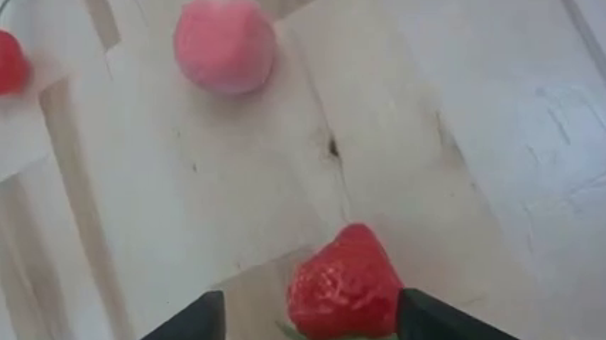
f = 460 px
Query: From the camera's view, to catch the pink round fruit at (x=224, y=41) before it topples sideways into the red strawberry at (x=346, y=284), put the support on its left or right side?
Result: Right
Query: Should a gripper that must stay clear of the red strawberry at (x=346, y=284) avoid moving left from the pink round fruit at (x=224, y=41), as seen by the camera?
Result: No
